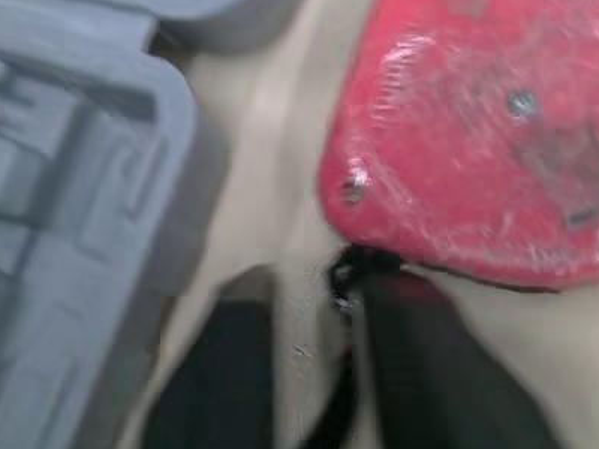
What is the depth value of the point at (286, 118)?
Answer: 12.5 cm.
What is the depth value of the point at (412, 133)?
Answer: 10.1 cm.
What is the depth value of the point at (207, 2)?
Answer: 11.4 cm.
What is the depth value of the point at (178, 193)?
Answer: 10.9 cm.
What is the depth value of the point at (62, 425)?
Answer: 10.4 cm.
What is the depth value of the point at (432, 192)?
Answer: 9.9 cm.
